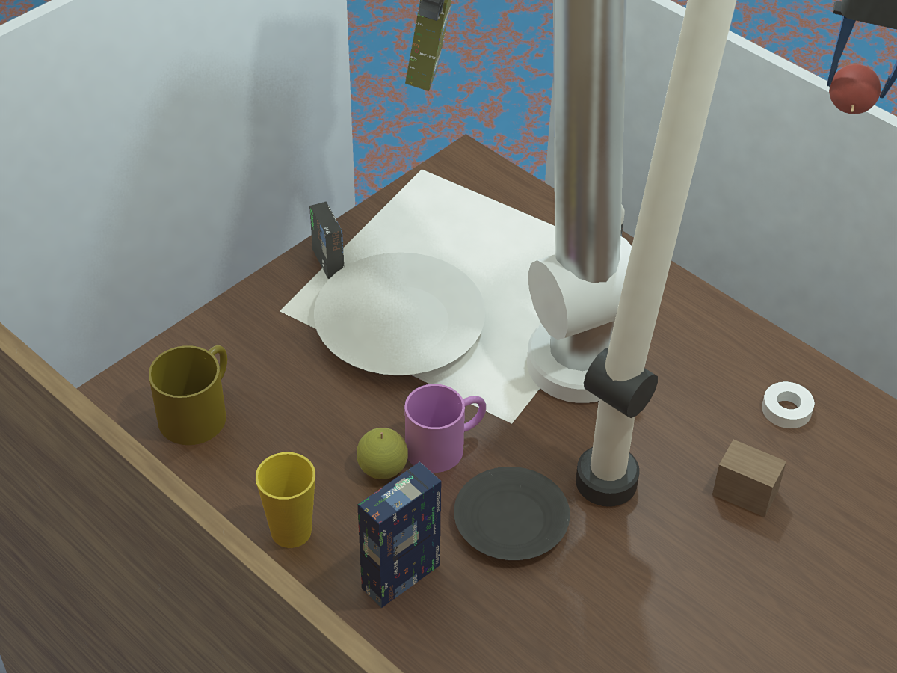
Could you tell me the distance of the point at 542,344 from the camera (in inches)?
80.86

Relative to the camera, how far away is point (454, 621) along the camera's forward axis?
1792mm

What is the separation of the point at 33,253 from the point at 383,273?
1.727 feet

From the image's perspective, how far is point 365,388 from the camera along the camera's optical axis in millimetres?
2043

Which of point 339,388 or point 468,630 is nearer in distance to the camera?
point 468,630

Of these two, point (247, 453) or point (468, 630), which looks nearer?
point (468, 630)

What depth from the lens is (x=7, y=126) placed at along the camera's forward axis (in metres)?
2.085

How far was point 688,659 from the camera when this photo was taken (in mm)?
1761

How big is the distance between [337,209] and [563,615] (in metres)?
1.164

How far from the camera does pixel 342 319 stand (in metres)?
2.119

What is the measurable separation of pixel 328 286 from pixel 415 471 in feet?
1.594

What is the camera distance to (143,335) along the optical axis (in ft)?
8.332

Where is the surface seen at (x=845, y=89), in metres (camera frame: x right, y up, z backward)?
(0.492, 0.306, -1.885)

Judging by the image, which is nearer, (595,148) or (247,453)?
(595,148)

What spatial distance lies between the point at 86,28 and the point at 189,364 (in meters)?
0.501

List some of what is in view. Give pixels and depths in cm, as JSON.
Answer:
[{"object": "plate", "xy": [511, 513], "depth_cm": 189.7}]

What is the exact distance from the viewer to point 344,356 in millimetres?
2054

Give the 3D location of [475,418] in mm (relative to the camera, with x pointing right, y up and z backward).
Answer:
(35, -106, -1967)
